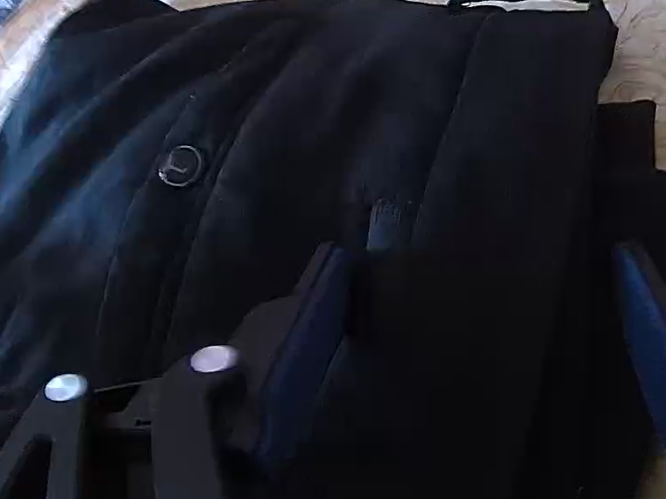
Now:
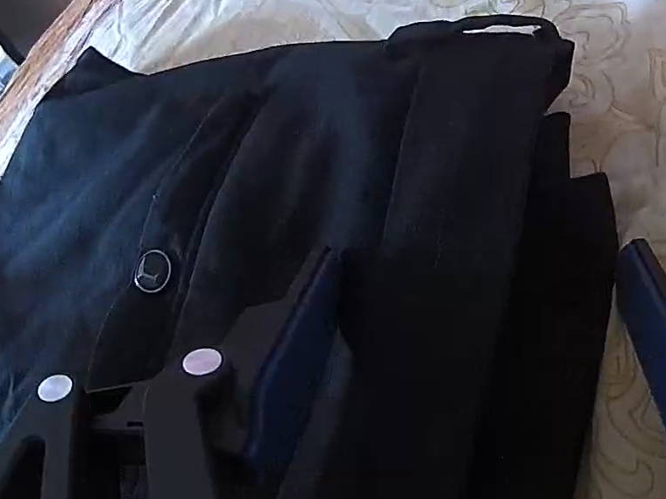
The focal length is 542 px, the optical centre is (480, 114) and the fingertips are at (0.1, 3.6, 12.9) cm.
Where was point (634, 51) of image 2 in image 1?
out of view
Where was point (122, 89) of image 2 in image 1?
[150, 22]
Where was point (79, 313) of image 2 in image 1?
[81, 243]
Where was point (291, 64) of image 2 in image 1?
[335, 15]
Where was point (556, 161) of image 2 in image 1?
[631, 153]
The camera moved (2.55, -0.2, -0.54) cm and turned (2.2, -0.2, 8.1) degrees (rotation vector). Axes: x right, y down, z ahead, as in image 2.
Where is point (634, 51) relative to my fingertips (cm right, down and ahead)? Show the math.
Match in image 1: out of view, so can't triangulate
Depth ≈ 16.9 cm
Right of the camera ≈ 5.0 cm
Down from the camera ≈ -2.0 cm
From the fingertips = (right, down, depth) − fingertips = (5.0, -2.0, 16.9) − (0.1, 3.6, 12.9) = (4.9, -5.6, 4.0) cm
If I closed now, would that point be between the fingertips? no
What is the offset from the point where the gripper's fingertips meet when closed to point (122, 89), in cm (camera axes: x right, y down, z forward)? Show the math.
Match in image 1: (150, 22)
Lens distortion: too large to triangulate
Depth ≈ 20.9 cm
Right of the camera ≈ -16.4 cm
Down from the camera ≈ -1.1 cm
From the fingertips = (right, down, depth) − fingertips = (-16.4, -1.1, 20.9) − (0.1, 3.6, 12.9) = (-16.5, -4.7, 8.0) cm
If I closed now, would that point be between the fingertips? no
